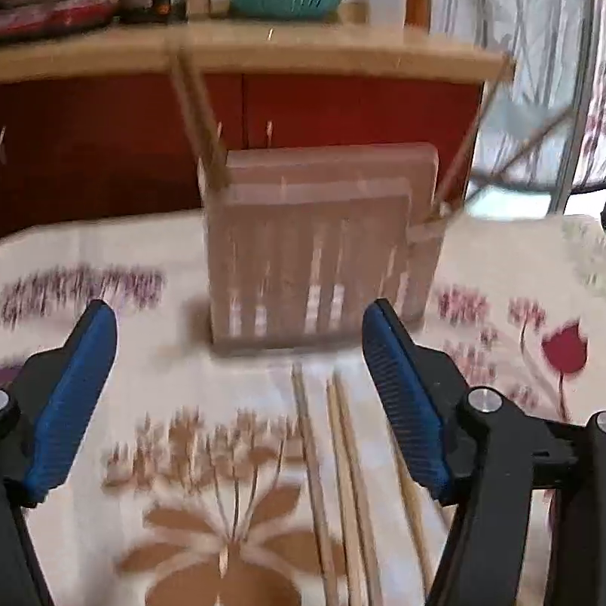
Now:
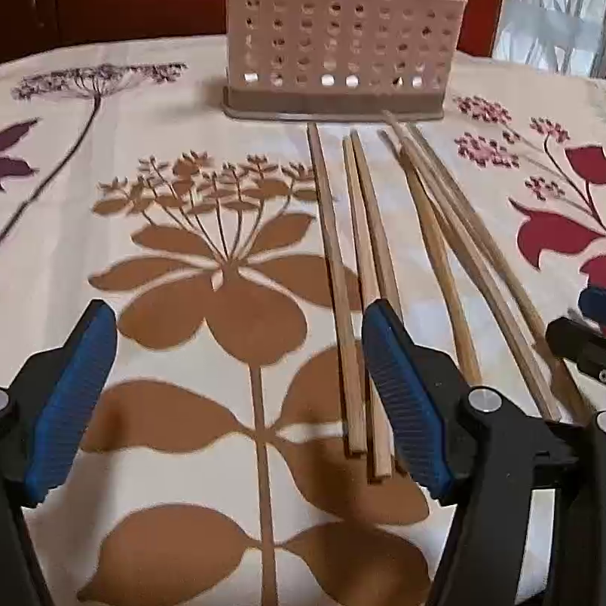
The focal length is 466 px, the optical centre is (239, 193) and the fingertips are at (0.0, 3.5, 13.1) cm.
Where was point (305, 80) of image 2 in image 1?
[288, 326]
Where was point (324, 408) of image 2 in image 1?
out of view
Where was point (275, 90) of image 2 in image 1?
[259, 339]
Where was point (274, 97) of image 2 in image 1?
[258, 342]
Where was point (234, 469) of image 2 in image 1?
out of view
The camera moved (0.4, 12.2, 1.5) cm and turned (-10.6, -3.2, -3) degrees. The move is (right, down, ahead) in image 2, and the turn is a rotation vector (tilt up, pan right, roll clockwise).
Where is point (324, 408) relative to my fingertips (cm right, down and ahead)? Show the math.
Same point in image 1: out of view, so can't triangulate
Depth by eye ≈ 16.2 cm
Right of the camera ≈ 3.2 cm
Down from the camera ≈ 8.2 cm
From the fingertips = (right, down, depth) - fingertips = (3.2, 8.2, 16.2) - (0.0, 3.5, 13.1) = (3.2, 4.7, 3.1) cm
Is that point where the fingertips would close? no
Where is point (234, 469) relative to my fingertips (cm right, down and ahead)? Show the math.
Same point in image 1: out of view, so can't triangulate
Depth by eye ≈ 14.2 cm
Right of the camera ≈ -0.2 cm
Down from the camera ≈ 9.7 cm
From the fingertips = (right, down, depth) - fingertips = (-0.2, 9.7, 14.2) - (0.0, 3.5, 13.1) = (-0.2, 6.2, 1.1) cm
Is that point where the fingertips would close? no
